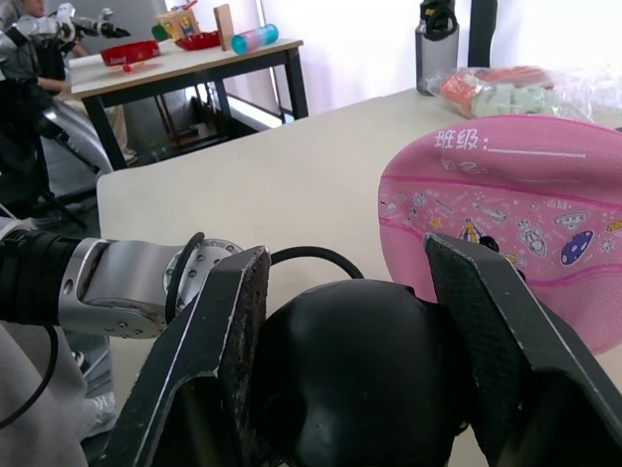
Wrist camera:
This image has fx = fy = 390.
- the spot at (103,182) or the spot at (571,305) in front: The spot at (571,305).
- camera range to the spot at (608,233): 0.22 metres.
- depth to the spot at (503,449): 0.06 metres.
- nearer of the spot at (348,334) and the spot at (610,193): The spot at (348,334).
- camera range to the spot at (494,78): 0.66 metres.
